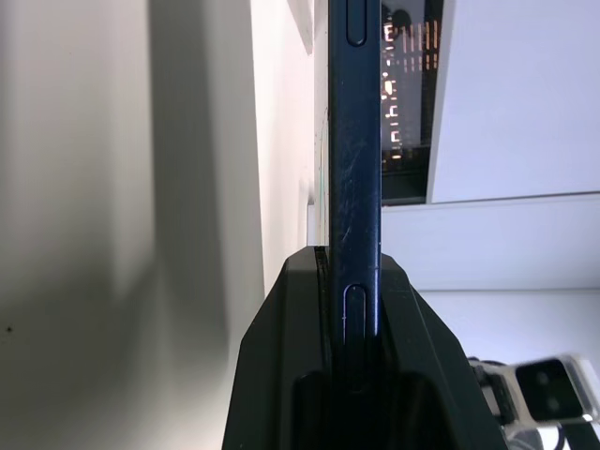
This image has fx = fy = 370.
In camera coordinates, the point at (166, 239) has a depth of 10 cm.
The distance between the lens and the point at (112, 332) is 8 cm.
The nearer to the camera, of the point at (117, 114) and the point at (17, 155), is the point at (17, 155).
